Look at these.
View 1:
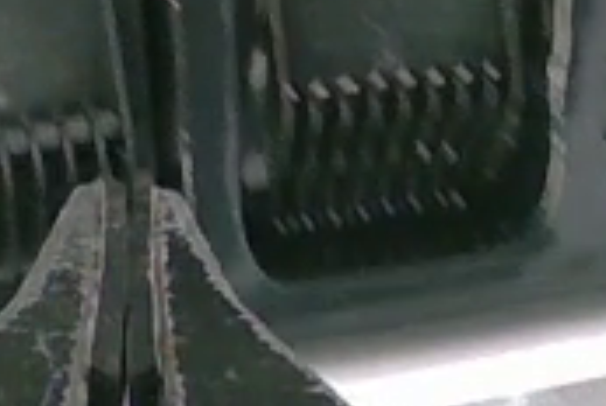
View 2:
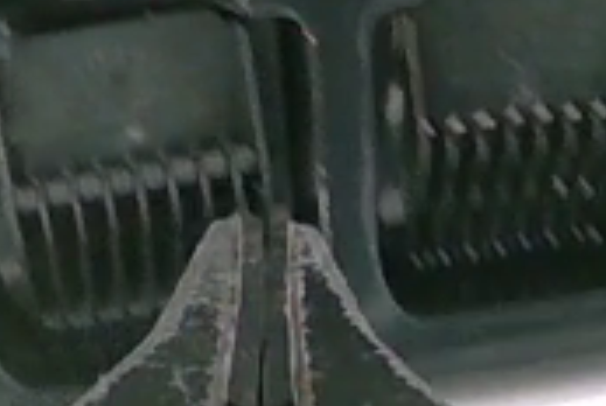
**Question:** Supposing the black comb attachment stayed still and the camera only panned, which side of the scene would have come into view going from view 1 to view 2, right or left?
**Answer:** left

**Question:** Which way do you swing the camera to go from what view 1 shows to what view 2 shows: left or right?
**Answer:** left

